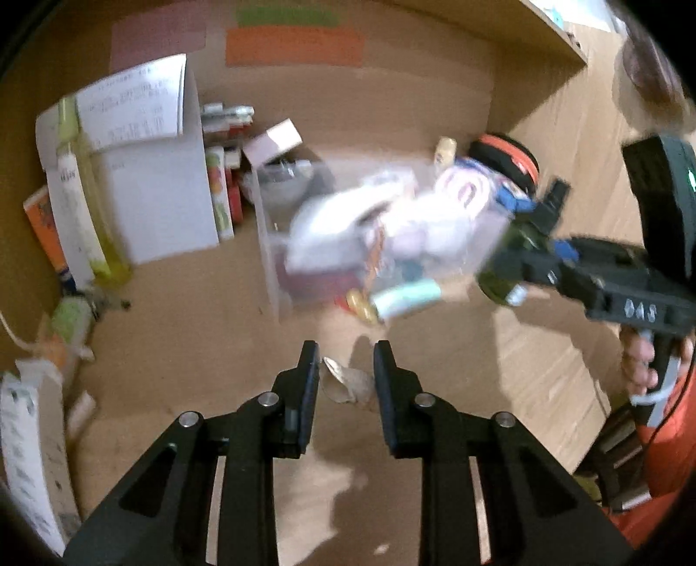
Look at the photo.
[request] does the spot at x=214, y=349 sit closer to the lens than the crumpled paper scrap near x=348, y=385 does
Return a boolean.
[reply] false
[request] Who's farther from the camera here, the spot at x=395, y=193 or the spot at x=393, y=482?
[reply] the spot at x=395, y=193
[request] Checking: how far is the spot at x=259, y=429 from the crumpled paper scrap near x=348, y=385? In centimeters, please.
[reply] about 5.2 cm
[request] Estimate, in the real 3D scene, the distance from the spot at x=214, y=349 to the spot at x=438, y=325. In centimeters, please.
[reply] about 18.7 cm
[request] What's the straight distance from the spot at x=287, y=411 over to the spot at x=395, y=193? In centimeters, please.
[reply] about 17.8 cm
